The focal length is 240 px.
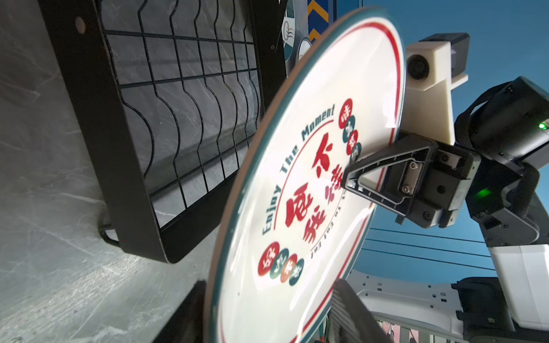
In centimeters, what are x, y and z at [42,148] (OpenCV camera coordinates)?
(-16.0, -1.5, 16.3)

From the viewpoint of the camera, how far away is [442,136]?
8.09 inches

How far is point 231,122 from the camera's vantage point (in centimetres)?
35.9

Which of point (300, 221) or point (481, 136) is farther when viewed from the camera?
point (481, 136)

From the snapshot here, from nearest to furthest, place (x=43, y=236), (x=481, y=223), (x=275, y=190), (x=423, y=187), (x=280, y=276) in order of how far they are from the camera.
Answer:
(x=275, y=190) → (x=280, y=276) → (x=43, y=236) → (x=423, y=187) → (x=481, y=223)

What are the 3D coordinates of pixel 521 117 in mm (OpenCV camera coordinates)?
(214, -44, 209)

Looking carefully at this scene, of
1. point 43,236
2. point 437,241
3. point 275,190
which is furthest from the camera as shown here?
point 437,241

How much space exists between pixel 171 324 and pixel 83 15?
0.493ft

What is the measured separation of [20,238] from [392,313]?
1.737ft

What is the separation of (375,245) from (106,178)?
827 mm

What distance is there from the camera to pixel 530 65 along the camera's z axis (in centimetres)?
59.4

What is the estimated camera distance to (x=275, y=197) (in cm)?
9.8

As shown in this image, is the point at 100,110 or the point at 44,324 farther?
the point at 44,324

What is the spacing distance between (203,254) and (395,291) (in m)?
0.37

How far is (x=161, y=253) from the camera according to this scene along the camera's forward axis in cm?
17.0

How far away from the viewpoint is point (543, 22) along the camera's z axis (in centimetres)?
57.0

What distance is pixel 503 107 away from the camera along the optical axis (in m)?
0.22

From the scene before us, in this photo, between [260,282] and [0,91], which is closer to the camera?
[260,282]

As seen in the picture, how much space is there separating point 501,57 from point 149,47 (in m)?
0.82

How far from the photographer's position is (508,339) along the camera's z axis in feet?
1.16

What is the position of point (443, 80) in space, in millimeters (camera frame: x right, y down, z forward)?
(132, -67, 186)

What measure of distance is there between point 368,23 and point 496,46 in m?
0.77

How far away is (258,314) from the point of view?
0.12 metres
